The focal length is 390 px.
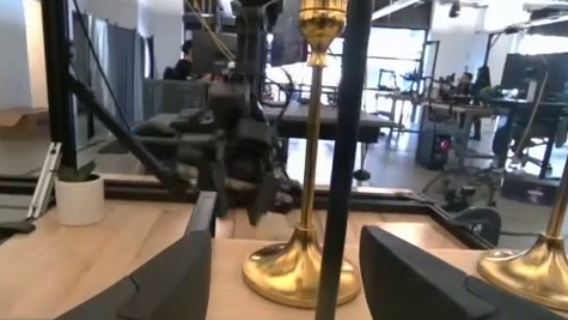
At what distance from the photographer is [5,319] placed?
36.5cm

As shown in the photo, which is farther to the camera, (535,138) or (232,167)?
(535,138)

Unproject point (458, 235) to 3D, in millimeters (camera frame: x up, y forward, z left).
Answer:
(-131, 691, -300)

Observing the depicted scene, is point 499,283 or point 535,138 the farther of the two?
point 535,138

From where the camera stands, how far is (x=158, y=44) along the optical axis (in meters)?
5.507

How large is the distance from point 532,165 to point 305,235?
16.733 feet

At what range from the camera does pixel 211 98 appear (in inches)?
21.81

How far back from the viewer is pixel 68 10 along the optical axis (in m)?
0.671

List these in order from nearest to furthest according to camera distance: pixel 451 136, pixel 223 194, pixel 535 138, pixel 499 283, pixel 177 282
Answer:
pixel 177 282
pixel 499 283
pixel 223 194
pixel 535 138
pixel 451 136

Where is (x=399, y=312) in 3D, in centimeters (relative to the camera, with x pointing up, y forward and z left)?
(-3.3, 8.5, -2.5)

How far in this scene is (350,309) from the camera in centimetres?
44.8

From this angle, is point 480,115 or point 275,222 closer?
point 275,222

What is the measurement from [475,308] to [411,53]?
5.846 m

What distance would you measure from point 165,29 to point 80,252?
5.518 meters

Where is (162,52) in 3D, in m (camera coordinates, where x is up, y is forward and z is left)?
(1.546, 5.517, 1.766)

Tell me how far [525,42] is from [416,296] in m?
5.962

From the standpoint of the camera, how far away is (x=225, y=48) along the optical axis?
3816 millimetres

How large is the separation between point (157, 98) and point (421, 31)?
412.4 centimetres

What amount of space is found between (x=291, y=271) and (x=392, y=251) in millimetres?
130

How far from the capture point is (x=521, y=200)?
400.4 centimetres

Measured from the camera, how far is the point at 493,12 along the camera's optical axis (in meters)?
5.174

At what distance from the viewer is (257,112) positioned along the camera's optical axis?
61.2cm

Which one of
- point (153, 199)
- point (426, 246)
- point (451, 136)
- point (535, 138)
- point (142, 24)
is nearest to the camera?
point (426, 246)
